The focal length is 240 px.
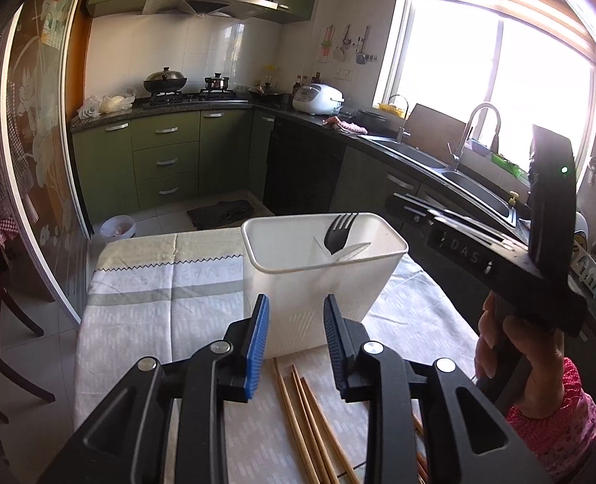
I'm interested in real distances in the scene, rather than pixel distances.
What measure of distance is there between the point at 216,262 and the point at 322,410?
0.266 m

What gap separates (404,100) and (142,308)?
170.9 cm

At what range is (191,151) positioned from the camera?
4.743ft

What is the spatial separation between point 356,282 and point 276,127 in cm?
140.7

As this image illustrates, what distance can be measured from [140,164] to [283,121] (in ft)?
3.134

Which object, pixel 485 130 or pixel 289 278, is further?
pixel 485 130

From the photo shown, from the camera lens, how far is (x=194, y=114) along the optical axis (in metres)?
1.300

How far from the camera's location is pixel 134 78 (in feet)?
3.965

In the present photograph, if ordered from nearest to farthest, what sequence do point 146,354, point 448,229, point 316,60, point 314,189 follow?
point 448,229 → point 146,354 → point 314,189 → point 316,60

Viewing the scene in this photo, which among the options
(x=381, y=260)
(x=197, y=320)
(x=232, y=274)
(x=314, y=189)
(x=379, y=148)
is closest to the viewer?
(x=381, y=260)

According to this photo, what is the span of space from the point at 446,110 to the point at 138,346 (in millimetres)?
1703

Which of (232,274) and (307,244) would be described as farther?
(232,274)

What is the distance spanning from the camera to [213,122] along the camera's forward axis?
4.638 ft

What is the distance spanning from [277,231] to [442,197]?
77.9 centimetres

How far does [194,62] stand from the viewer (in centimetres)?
142.3

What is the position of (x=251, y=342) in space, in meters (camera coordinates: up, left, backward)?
(-0.038, 0.017, -0.085)

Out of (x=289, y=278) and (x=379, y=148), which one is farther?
(x=379, y=148)

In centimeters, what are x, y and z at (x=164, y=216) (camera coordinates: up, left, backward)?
(18.6, 97.9, -158.4)

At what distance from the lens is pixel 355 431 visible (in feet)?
0.654

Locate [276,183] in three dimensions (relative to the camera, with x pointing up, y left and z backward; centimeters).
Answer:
(38.5, 14.3, -156.9)

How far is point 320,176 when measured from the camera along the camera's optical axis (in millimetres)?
1230

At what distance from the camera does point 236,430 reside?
0.603 feet

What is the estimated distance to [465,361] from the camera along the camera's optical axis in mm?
281
